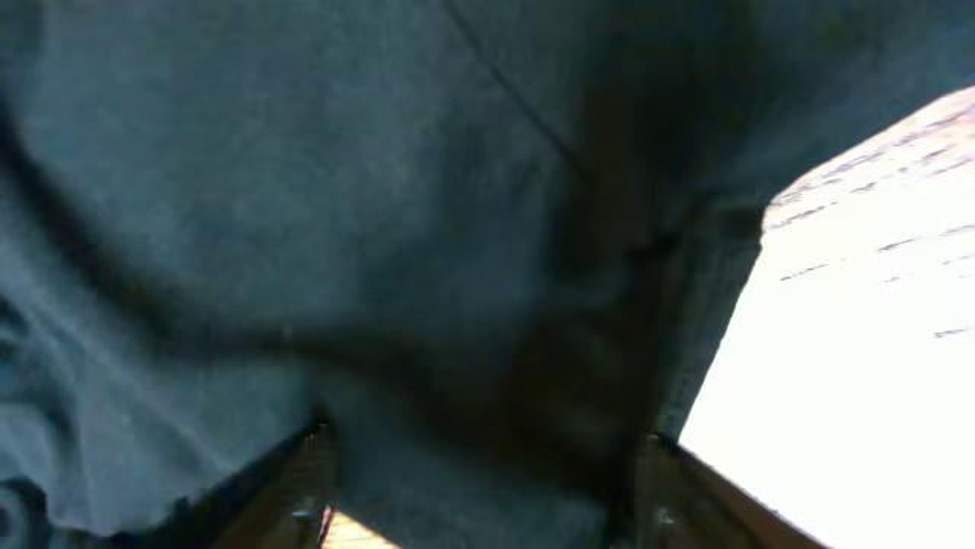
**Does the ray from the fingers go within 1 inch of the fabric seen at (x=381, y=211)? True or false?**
false

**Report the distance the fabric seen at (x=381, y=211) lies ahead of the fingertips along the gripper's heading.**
1.8 inches

